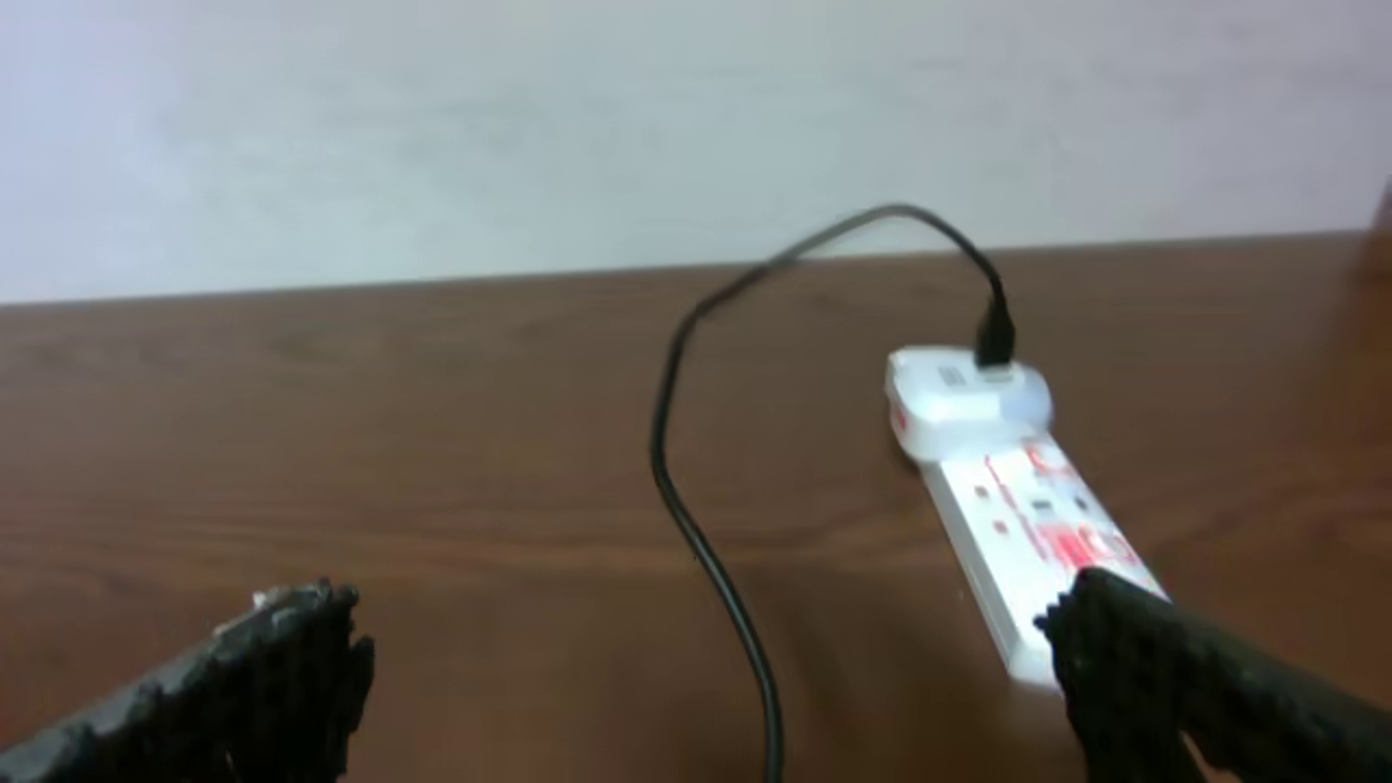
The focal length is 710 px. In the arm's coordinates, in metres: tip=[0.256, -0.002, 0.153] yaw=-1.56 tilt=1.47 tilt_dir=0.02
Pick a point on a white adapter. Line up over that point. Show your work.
White adapter: pixel (1032, 529)
Spot straight below the gripper: below the image
Gap right in the image ≈ 0.128 m
Gap up in the image ≈ 0.156 m
Image right, in the arm's axes = (cos(yaw), sin(yaw)) = (cos(-1.56), sin(-1.56)) = (0.011, -1.000)
Image up, in the arm's axes = (-sin(yaw), cos(yaw)) = (1.000, 0.011)
Move = gap right * image right + gap up * image up = 0.128 * (0.011, -1.000) + 0.156 * (1.000, 0.011) = (0.157, -0.126) m
Goal = tip + move = (0.256, -0.002) + (0.157, -0.126) = (0.413, -0.128) m
Distance to move = sqrt(0.157^2 + (-0.126)^2) = 0.201 m
Lined up already (within 0.02 m)? 0.201 >= 0.02, so no
